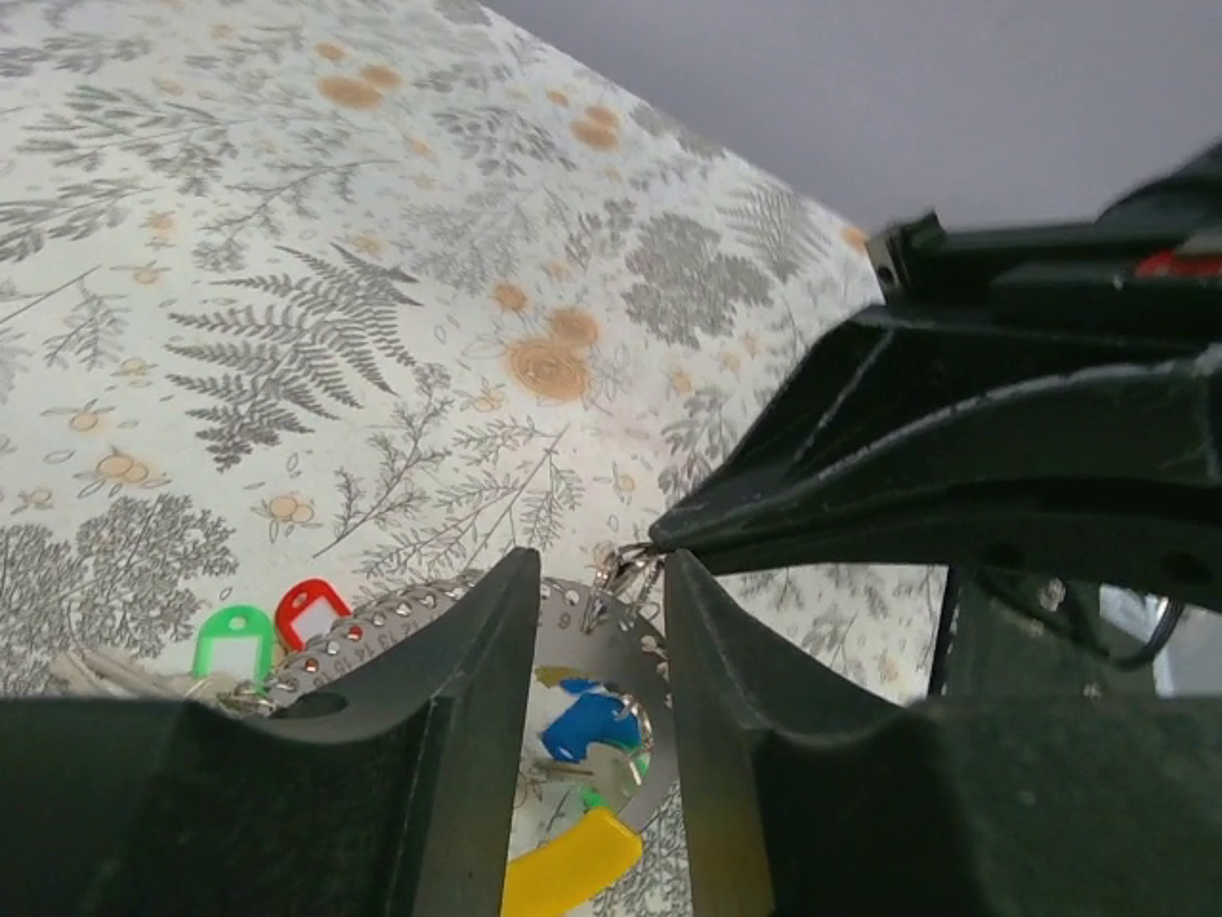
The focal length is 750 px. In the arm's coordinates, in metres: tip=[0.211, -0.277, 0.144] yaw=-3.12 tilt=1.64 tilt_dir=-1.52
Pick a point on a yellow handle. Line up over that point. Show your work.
Yellow handle: at (548, 879)
Where the gripper would land: (455, 793)
Offset right in the image ≈ 0.017 m
Offset up in the image ≈ -0.036 m
Image right, in the arm's axes = (cos(yaw), sin(yaw)) = (cos(-3.12), sin(-3.12)) = (-1.000, -0.022)
Image up, in the arm's axes = (-sin(yaw), cos(yaw)) = (0.022, -1.000)
Move = offset right * image right + offset up * image up = 0.017 * (-1.000, -0.022) + (-0.036) * (0.022, -1.000) = (-0.018, 0.036) m
Target = tip + move = (0.211, -0.277) + (-0.018, 0.036) = (0.193, -0.241) m
Length of the move = sqrt((-0.018)^2 + 0.036^2) = 0.040 m
Lined up before the move (within 0.02 m)? 0.040 >= 0.02, so no
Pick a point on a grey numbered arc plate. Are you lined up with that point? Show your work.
Grey numbered arc plate: at (617, 654)
Where the gripper would land: (455, 793)
Offset right in the image ≈ 0.023 m
Offset up in the image ≈ 0.010 m
Image right, in the arm's axes = (cos(yaw), sin(yaw)) = (cos(-3.12), sin(-3.12)) = (-1.000, -0.022)
Image up, in the arm's axes = (-sin(yaw), cos(yaw)) = (0.022, -1.000)
Move = offset right * image right + offset up * image up = 0.023 * (-1.000, -0.022) + 0.010 * (0.022, -1.000) = (-0.023, -0.011) m
Target = tip + move = (0.211, -0.277) + (-0.023, -0.011) = (0.188, -0.288) m
Length of the move = sqrt((-0.023)^2 + (-0.011)^2) = 0.025 m
Lined up (within 0.02 m)? 0.025 >= 0.02, so no
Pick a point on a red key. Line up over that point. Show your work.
Red key: at (312, 606)
Where the gripper would land: (455, 793)
Offset right in the image ≈ -0.060 m
Offset up in the image ≈ 0.051 m
Image right, in the arm's axes = (cos(yaw), sin(yaw)) = (cos(-3.12), sin(-3.12)) = (-1.000, -0.022)
Image up, in the arm's axes = (-sin(yaw), cos(yaw)) = (0.022, -1.000)
Move = offset right * image right + offset up * image up = -0.060 * (-1.000, -0.022) + 0.051 * (0.022, -1.000) = (0.061, -0.050) m
Target = tip + move = (0.211, -0.277) + (0.061, -0.050) = (0.272, -0.327) m
Length of the move = sqrt(0.061^2 + (-0.050)^2) = 0.079 m
Lined up before the move (within 0.02 m)? 0.079 >= 0.02, so no
